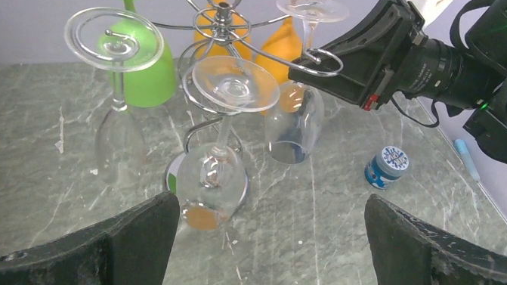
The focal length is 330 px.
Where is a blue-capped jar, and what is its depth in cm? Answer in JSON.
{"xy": [388, 165], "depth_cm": 62.2}
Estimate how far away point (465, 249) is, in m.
0.09
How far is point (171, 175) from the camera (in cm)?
54.9
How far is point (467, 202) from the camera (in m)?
0.72
